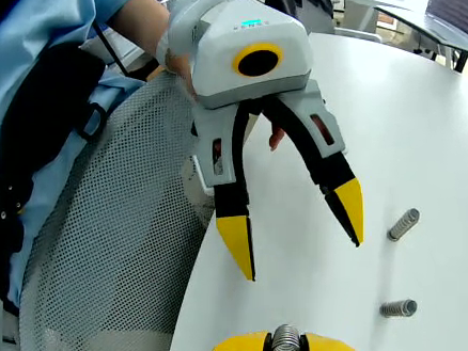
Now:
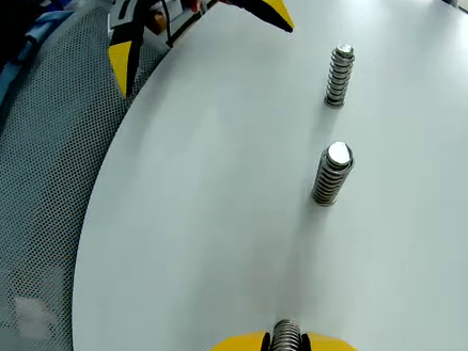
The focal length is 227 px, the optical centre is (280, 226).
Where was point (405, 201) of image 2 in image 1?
[433, 308]
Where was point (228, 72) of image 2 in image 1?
[310, 196]
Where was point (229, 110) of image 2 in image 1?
[318, 240]
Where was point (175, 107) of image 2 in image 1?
[268, 226]
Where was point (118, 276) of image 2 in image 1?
out of view
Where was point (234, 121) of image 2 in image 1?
[323, 251]
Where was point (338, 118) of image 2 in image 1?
[395, 251]
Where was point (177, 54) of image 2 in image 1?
[254, 159]
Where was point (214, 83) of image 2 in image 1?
[300, 208]
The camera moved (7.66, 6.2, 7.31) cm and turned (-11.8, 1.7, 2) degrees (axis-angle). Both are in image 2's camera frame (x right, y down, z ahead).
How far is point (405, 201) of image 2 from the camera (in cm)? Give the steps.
In image 1: (433, 308)
Lens distortion: too large to triangulate
Depth: about 14.9 cm
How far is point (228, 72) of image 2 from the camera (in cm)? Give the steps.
In image 1: (310, 196)
Lens distortion: too large to triangulate
Depth: about 18.1 cm
